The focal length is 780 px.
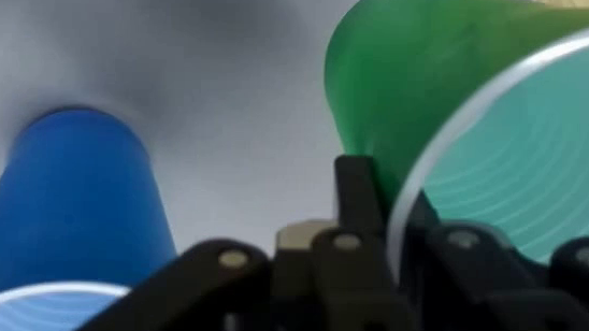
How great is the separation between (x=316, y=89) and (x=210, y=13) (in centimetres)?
5.8

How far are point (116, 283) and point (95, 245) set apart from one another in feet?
0.065

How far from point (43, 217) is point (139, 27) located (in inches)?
3.66

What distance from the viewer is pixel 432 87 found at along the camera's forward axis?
0.510 ft

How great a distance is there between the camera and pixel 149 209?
0.268m

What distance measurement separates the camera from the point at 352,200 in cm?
14.7

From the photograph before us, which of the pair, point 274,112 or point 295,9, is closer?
point 295,9

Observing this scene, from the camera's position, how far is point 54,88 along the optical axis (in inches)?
11.76

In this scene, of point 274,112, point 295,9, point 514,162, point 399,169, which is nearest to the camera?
point 399,169

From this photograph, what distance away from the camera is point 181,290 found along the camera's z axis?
0.113 metres

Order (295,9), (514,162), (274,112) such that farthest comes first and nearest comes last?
(274,112)
(295,9)
(514,162)

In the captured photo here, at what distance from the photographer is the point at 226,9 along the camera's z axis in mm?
299

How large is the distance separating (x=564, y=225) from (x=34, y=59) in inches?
7.62

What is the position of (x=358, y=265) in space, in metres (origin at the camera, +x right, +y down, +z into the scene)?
(0.009, 0.015, 0.121)

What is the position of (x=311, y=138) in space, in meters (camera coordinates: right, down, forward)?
(0.007, -0.012, 0.342)

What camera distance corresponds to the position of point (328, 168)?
35.4 cm

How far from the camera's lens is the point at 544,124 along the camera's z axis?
22.6 centimetres

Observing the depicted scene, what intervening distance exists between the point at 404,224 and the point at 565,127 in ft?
0.311

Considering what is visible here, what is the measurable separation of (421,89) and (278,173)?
193mm

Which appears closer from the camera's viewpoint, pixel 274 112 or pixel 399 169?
pixel 399 169

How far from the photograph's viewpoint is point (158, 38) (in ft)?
0.979

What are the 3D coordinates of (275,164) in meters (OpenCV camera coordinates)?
(-0.009, 0.000, 0.345)
